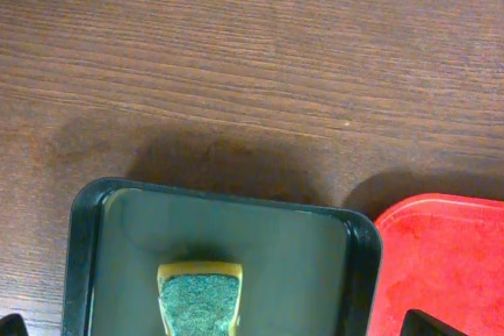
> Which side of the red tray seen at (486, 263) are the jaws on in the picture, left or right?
left
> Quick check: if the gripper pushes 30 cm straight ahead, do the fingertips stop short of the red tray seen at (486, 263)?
no
